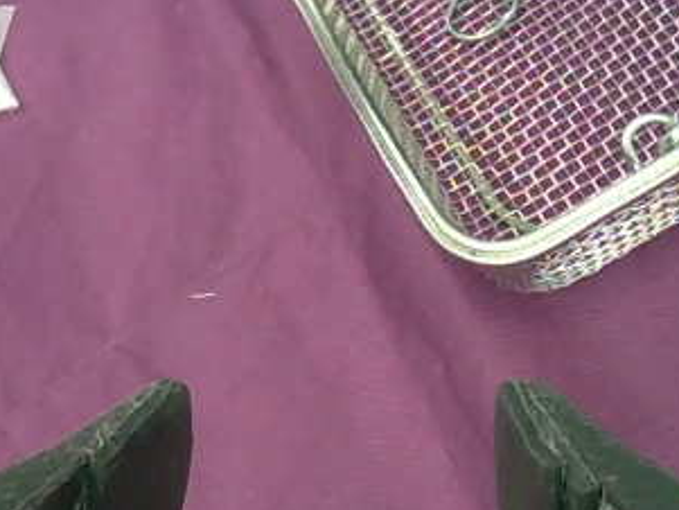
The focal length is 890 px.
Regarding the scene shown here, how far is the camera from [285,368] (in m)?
0.330

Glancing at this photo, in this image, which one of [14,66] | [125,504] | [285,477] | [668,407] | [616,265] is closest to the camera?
[125,504]

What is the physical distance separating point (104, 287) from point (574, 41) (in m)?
0.210

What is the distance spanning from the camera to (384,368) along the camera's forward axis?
12.39 inches

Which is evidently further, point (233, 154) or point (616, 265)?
point (233, 154)

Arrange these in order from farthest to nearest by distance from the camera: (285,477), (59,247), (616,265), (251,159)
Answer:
1. (59,247)
2. (251,159)
3. (285,477)
4. (616,265)

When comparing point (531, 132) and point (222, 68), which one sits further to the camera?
point (222, 68)

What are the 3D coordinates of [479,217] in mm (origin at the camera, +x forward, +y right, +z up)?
(315, 50, 13)

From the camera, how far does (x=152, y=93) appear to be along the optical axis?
393 millimetres

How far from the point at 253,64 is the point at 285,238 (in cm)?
8.0

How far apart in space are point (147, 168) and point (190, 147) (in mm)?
21

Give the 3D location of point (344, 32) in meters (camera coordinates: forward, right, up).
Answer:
(0.348, 0.002, 0.086)

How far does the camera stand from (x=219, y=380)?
0.339 metres

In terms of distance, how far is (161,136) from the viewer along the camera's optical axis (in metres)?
0.384

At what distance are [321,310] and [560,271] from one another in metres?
0.099

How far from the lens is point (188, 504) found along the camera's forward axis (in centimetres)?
32.9

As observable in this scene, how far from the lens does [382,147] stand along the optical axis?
10.37 inches

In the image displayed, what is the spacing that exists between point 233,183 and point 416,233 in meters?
0.083

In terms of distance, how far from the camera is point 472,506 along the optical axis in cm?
28.8

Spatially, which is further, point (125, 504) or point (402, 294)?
point (402, 294)

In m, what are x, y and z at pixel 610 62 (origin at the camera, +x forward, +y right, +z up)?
(0.313, 0.096, 0.068)

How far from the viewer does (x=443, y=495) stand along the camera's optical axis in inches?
11.55

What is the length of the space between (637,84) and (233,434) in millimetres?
192
